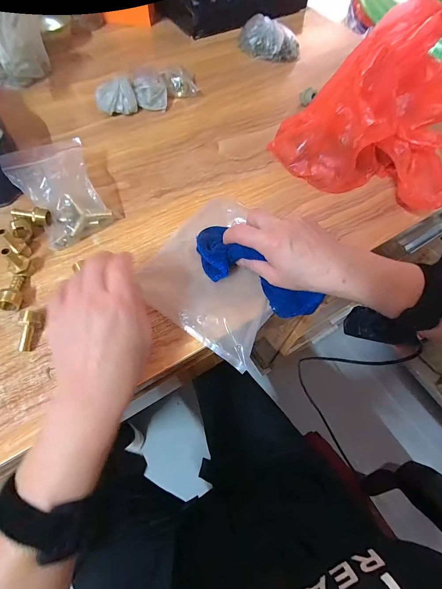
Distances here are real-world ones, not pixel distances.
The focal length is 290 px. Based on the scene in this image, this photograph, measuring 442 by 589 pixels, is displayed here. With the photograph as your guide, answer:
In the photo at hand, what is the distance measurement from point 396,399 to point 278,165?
95.4 cm

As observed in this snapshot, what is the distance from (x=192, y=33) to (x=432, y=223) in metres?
0.596

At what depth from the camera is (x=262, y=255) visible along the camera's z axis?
0.952ft

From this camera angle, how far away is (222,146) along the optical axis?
440 mm

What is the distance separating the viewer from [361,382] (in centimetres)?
100.9

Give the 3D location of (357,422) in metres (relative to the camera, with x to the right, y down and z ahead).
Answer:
(0.449, 0.422, 0.966)

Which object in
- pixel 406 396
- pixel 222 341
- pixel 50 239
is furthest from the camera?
pixel 406 396

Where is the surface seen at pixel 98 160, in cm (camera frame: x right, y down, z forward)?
(-17.5, -19.1, 41.7)

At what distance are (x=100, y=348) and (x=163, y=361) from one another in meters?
0.085

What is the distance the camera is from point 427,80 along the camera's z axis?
1.231ft

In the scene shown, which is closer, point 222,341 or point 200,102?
point 222,341

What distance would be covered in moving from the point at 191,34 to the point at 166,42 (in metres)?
0.056

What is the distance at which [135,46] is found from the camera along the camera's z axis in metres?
0.595

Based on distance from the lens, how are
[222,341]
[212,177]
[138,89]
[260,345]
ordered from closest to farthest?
[222,341], [212,177], [138,89], [260,345]

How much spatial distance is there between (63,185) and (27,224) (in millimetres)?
64

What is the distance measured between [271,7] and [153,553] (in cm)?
108.5

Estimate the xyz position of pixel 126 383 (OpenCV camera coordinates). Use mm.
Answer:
(-70, 66, 216)

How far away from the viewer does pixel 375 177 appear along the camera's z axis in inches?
16.64

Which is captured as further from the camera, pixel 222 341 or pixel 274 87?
pixel 274 87

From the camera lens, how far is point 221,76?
53.8 centimetres

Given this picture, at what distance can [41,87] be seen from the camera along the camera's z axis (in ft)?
1.619

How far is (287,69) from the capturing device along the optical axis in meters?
0.555
